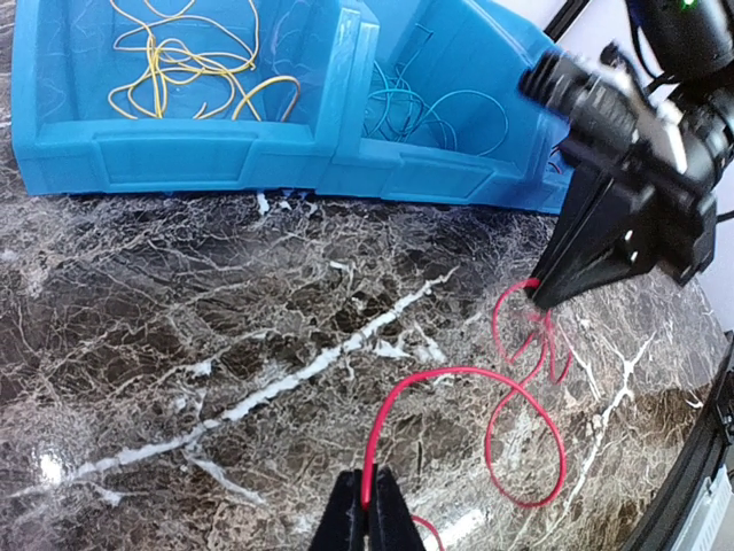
i need the depth for the point at column 610, row 454
Measure in centimeters. Roughly is fine. Leave out the unit.
Answer:
23
i need the depth for the point at column 517, row 157
Measure in centimeters. Roughly is fine. Leave out the unit.
Answer:
25
i need the depth for the point at column 388, row 530
Measure in centimeters. Roughly is fine. Leave out the unit.
Answer:
6
i need the depth for the point at column 399, row 325
Measure in centimeters. Roughly is fine. Leave out the unit.
Answer:
22
i need the depth for the point at column 477, row 471
Measure in centimeters. Roughly is fine. Leave out the unit.
Answer:
19
i need the depth for the point at column 692, row 386
Measure in centimeters. Roughly is fine. Leave out the unit.
Answer:
33
From this vantage point, how far off is the point at column 157, row 496 (centimeters)? Roughly is fine. Leave out the unit.
Answer:
13
